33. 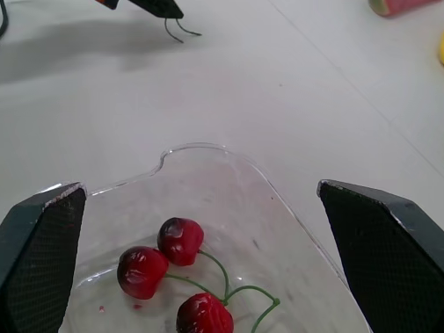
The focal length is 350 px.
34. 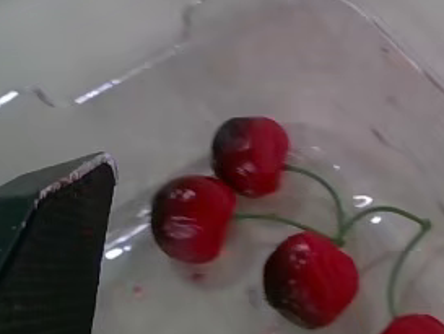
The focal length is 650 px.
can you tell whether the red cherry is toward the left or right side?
right
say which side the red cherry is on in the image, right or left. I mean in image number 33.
left
